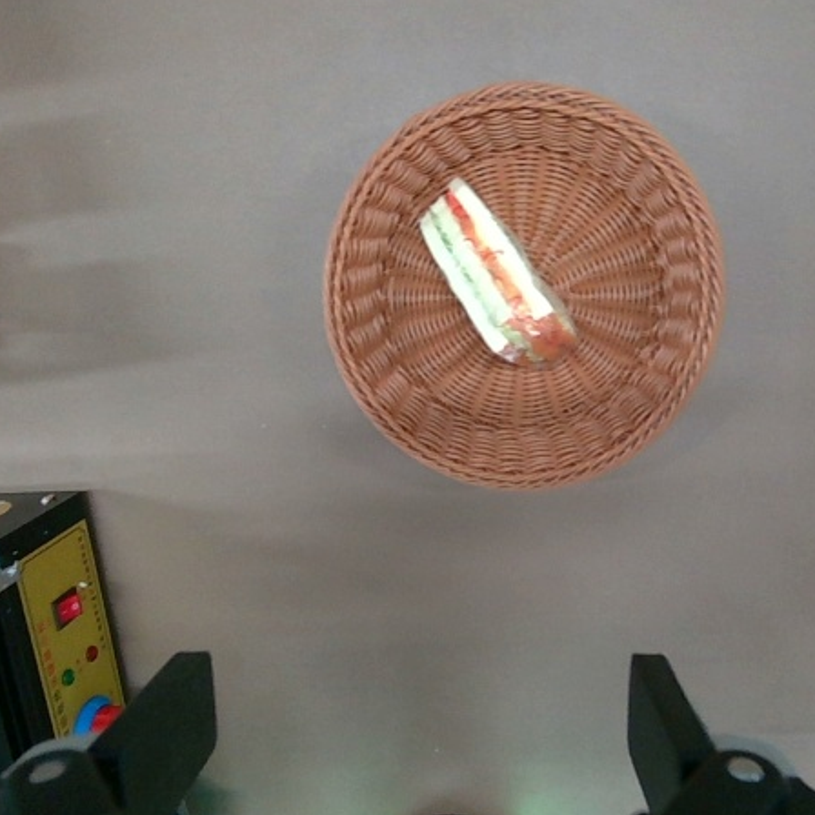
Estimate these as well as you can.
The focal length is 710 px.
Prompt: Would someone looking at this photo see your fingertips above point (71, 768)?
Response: yes

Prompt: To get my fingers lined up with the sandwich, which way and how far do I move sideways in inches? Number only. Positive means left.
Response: -1.0

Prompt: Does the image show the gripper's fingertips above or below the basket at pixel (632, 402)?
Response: below

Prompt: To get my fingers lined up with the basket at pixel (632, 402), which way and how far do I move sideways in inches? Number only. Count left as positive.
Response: -5.3

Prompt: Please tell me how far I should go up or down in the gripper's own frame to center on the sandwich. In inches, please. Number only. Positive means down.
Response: -4.2

